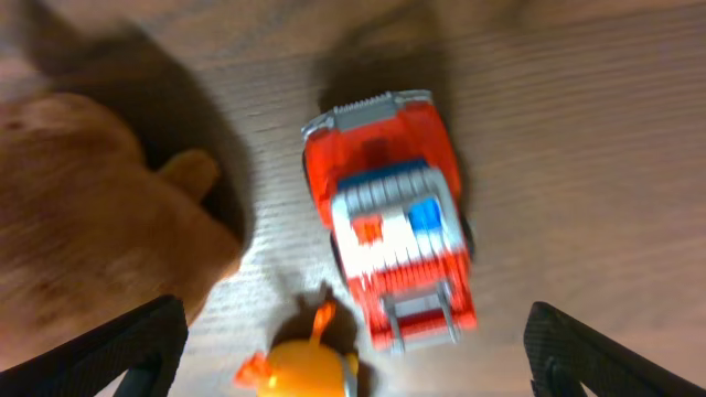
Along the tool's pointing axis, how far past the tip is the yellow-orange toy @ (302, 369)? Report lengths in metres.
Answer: 0.061m.
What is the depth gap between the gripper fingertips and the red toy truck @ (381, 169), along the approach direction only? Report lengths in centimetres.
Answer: 4.4cm.
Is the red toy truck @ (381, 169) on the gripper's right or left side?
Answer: Right.
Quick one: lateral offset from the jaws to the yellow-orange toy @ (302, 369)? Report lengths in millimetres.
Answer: 25mm to the left.
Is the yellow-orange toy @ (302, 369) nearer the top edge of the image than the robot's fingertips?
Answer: No.
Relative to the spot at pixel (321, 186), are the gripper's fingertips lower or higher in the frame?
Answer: Lower.
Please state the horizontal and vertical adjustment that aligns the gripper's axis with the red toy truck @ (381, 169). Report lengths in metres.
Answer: 0.011m to the right, 0.029m up.
